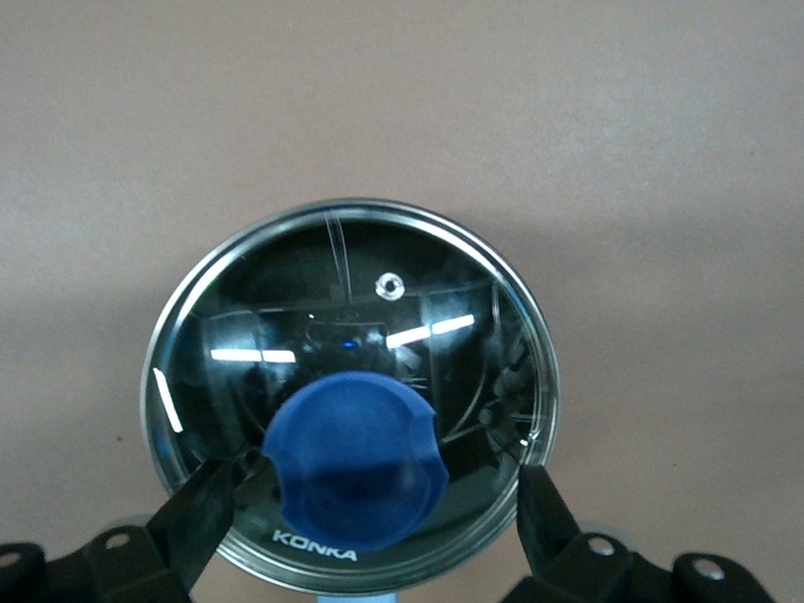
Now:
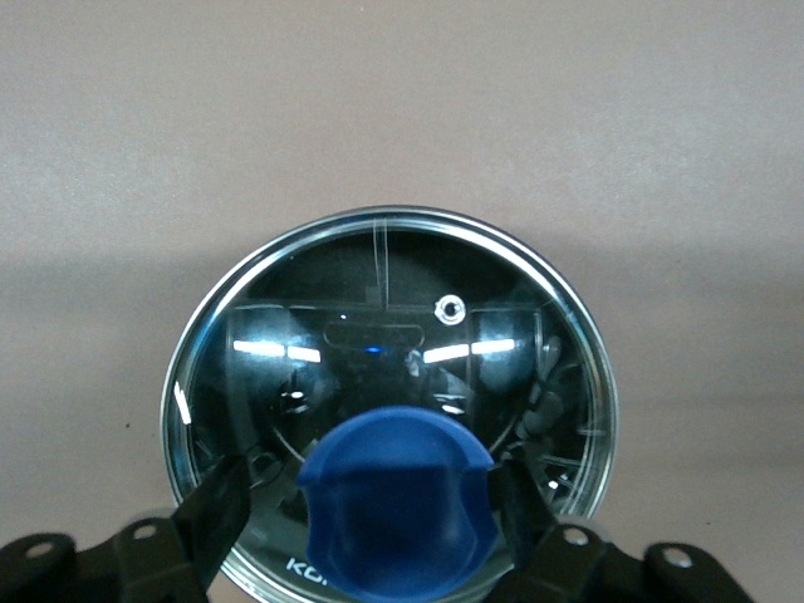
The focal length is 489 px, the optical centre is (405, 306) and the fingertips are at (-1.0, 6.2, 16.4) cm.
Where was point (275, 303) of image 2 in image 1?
[244, 309]
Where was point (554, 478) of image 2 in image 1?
[524, 436]
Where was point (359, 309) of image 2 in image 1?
[325, 306]
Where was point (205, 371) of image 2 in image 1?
[187, 379]
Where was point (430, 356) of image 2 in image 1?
[392, 341]
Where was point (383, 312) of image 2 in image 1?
[347, 305]
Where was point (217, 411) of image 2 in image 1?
[206, 417]
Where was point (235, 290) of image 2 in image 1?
[199, 291]
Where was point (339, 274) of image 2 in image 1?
[301, 273]
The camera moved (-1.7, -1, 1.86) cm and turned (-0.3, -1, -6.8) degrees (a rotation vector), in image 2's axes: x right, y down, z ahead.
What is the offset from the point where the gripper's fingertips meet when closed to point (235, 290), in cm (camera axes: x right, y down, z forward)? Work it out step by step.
Match in image 1: (199, 291)
Lens distortion: small
Corrected for the turn = (199, 291) rotated by (0.3, 1, 6.8) degrees = (212, 265)
Disparity in y = 265 - 290 = -25 px
Pixels from centre = 265 - 306 = -41 px
Depth = (focal length * move down - pixels from centre * move ahead) / disparity = (489 * (-1) - (-41) * 1.86) / (-25) = (-489 - (-76.26)) / (-25) = -412.74 / (-25) = 16.5 cm
Right of the camera = (x - centre x) * depth / focal length = (235 - 405) * 16.5 / 489 = -5.7 cm
Down from the camera = (y - centre y) * depth / focal length = (290 - 306) * 16.5 / 489 = -0.5 cm
Offset = (right, down, depth) - fingertips = (-5.7, -0.5, 16.5) - (-1.0, 6.2, 16.4) = (-4.7, -6.7, 0.1) cm
Between the fingers? no
